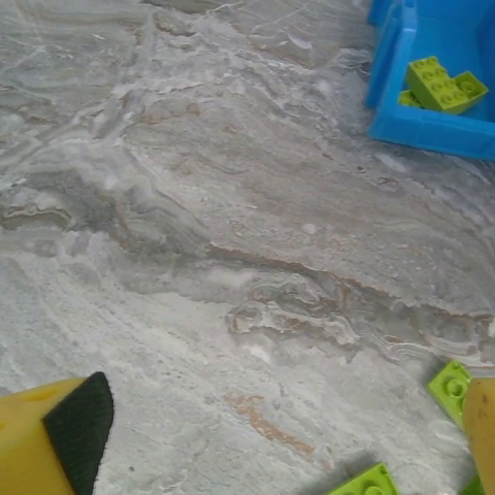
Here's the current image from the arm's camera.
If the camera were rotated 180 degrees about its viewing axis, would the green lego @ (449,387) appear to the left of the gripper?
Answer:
Yes.
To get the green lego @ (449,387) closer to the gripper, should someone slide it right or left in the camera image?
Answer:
Left.
